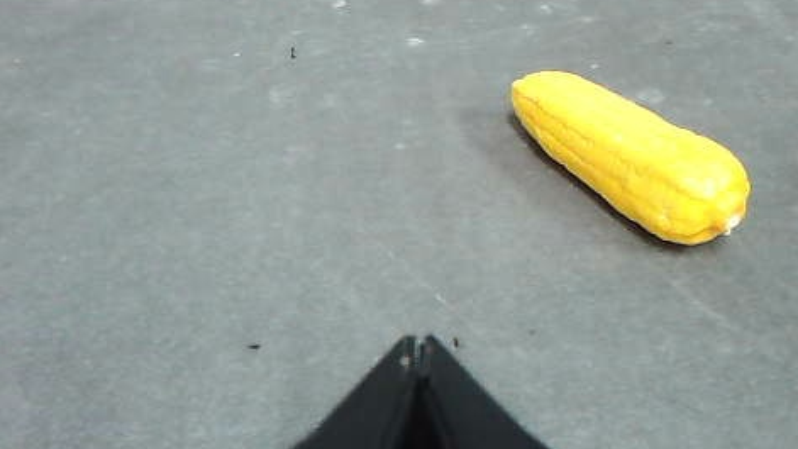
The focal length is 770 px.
Only counting the approach direction, the yellow chunk is forward of the fingertip plane by 166 millimeters.
The lateral move that lines the hand up with the yellow chunk is 98 millimeters right.
